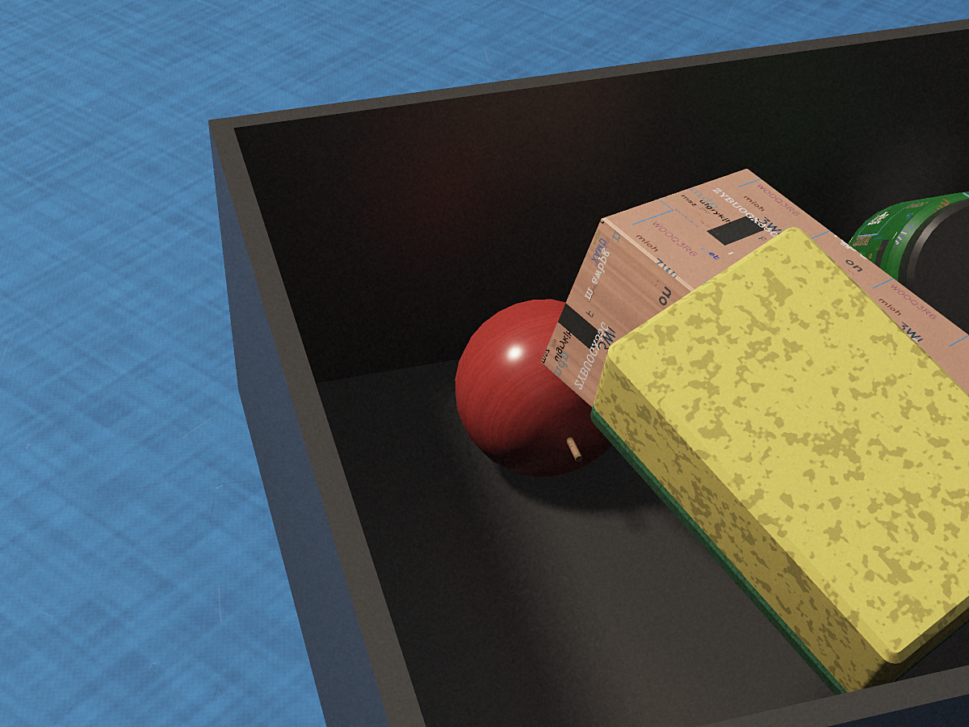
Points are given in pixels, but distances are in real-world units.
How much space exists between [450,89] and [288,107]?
247 millimetres

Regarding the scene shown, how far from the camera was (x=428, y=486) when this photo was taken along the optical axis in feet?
1.959

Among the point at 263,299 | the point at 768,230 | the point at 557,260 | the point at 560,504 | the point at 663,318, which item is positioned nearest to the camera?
the point at 663,318

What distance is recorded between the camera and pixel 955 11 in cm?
90.4

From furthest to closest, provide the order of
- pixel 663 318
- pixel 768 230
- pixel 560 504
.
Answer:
pixel 560 504
pixel 768 230
pixel 663 318

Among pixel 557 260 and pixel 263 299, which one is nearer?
pixel 263 299

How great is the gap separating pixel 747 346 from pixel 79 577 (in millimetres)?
257

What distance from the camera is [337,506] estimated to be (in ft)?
1.373

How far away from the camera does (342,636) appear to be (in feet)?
1.397

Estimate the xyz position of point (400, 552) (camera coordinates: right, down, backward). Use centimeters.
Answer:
(-2.9, 6.5, -57.1)

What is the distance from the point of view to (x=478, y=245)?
625 millimetres

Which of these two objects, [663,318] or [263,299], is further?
[263,299]

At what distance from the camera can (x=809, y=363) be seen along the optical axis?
0.433 meters

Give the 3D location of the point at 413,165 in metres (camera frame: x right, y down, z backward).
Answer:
(-0.026, -0.071, -0.596)

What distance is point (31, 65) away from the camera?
2.792 ft

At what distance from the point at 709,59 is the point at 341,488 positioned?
26.1 centimetres

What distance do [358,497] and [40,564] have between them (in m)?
0.112

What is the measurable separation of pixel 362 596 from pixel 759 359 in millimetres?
122

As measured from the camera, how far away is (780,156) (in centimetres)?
63.9

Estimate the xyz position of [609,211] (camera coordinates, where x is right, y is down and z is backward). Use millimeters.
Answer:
(48, -58, -632)

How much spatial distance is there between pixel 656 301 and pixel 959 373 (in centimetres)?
9.6

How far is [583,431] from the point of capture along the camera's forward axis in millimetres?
569

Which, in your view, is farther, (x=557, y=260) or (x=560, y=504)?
(x=557, y=260)
